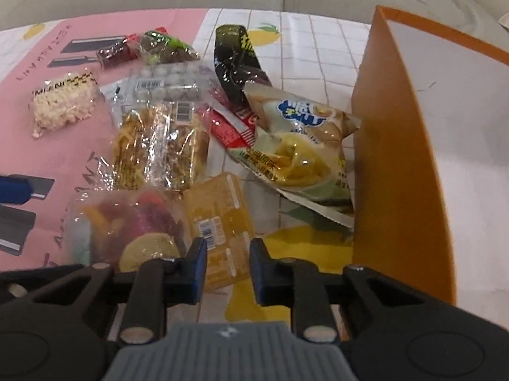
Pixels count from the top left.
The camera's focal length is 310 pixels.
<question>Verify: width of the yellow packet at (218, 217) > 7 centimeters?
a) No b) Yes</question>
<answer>a) No</answer>
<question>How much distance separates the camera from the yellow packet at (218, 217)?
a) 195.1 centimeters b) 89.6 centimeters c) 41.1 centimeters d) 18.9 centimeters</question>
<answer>d) 18.9 centimeters</answer>
